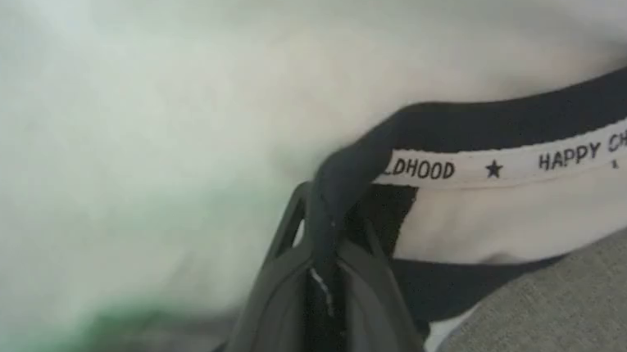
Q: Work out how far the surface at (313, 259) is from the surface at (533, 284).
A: About 3.2 in
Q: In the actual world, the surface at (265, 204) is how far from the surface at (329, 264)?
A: About 1.6 in
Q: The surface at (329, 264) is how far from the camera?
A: About 3.1 in
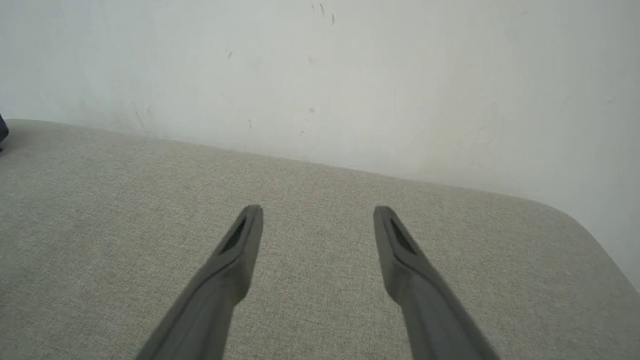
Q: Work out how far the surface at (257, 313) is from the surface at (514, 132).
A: About 19.1 in
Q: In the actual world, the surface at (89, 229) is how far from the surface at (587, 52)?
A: About 25.9 in
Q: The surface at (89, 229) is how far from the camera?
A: About 11.3 in
